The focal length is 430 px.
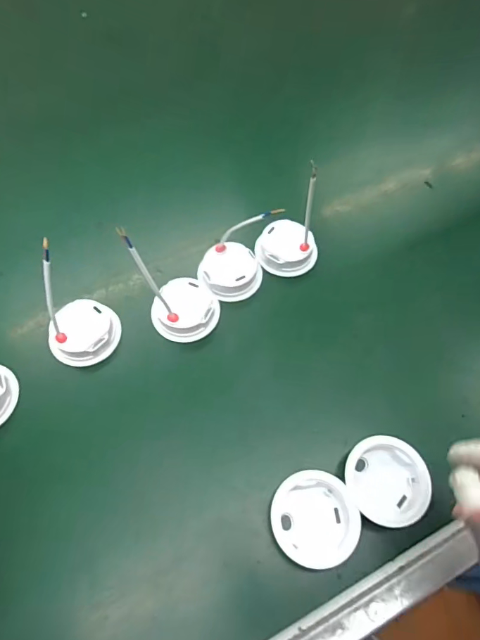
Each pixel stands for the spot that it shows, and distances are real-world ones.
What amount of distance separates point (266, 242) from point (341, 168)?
235mm

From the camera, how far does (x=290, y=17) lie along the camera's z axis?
0.665 meters

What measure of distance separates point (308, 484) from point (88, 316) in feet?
0.888

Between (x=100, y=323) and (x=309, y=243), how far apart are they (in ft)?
0.809

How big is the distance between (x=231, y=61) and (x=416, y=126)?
306 mm

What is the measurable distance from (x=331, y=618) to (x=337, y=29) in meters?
0.753

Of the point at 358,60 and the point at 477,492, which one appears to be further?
the point at 358,60

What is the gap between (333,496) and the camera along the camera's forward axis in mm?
379

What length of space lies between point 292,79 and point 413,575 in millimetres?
677

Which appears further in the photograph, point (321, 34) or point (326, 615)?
point (321, 34)

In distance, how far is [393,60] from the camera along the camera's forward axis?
63.5 cm

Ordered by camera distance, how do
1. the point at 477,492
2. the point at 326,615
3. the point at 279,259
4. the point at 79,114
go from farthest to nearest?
1. the point at 79,114
2. the point at 279,259
3. the point at 326,615
4. the point at 477,492

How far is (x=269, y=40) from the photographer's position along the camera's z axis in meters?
0.676

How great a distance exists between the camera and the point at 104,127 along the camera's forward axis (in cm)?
63.6

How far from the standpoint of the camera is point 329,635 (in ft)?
1.072

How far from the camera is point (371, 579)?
1.157ft

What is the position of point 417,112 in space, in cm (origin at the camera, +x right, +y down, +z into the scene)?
(26.7, -31.4, 64.8)

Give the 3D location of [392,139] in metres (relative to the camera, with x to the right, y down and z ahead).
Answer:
(0.228, -0.270, 0.641)

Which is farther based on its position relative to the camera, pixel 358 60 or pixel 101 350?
pixel 358 60

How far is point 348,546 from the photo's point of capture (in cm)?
34.7

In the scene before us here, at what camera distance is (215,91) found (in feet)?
2.239

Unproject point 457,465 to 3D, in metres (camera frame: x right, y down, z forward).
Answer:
(0.148, 0.099, 0.289)

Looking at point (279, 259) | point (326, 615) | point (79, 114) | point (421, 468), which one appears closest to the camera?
point (326, 615)
